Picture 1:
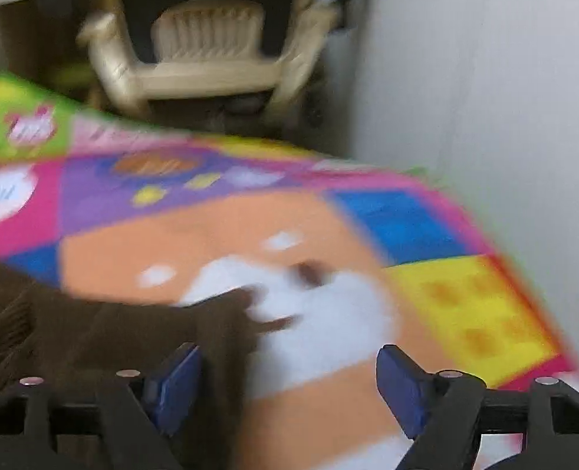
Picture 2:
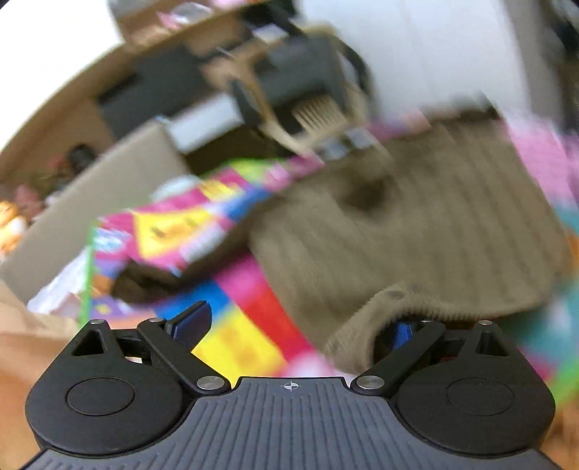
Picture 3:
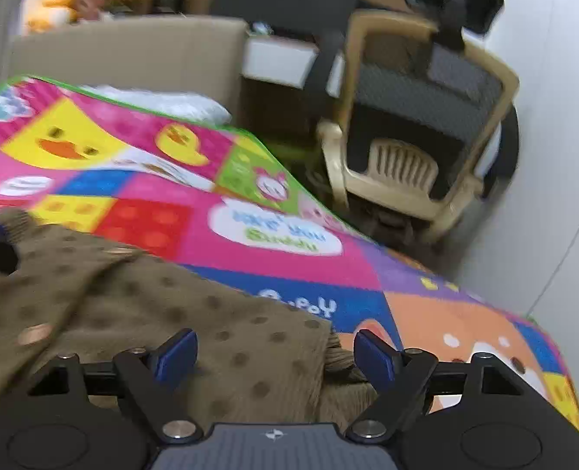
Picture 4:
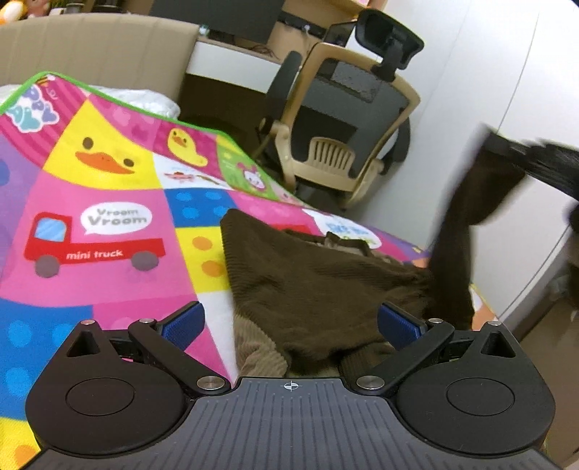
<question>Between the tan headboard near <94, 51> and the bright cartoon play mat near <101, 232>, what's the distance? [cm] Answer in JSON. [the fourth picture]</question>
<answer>{"value_cm": 102.2}</answer>
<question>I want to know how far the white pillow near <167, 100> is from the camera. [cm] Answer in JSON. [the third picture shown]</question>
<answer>{"value_cm": 95.6}</answer>
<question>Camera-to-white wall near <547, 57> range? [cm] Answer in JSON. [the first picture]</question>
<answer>{"value_cm": 35.9}</answer>
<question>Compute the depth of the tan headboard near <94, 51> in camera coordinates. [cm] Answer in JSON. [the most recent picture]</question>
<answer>{"value_cm": 65.9}</answer>
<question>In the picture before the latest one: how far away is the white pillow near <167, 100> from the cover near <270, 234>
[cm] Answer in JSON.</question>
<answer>{"value_cm": 85.7}</answer>
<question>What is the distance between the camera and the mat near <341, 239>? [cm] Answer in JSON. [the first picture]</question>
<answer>{"value_cm": 27.7}</answer>
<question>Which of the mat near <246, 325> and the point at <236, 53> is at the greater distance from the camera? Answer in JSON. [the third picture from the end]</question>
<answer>{"value": "point at <236, 53>"}</answer>
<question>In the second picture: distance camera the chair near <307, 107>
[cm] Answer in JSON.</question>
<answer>{"value_cm": 104.4}</answer>
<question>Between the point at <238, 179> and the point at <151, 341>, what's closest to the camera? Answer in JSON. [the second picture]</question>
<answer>{"value": "point at <151, 341>"}</answer>
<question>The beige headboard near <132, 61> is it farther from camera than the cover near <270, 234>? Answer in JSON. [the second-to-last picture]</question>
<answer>{"value": true}</answer>
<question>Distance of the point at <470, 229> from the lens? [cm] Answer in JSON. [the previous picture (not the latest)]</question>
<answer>{"value_cm": 93.4}</answer>
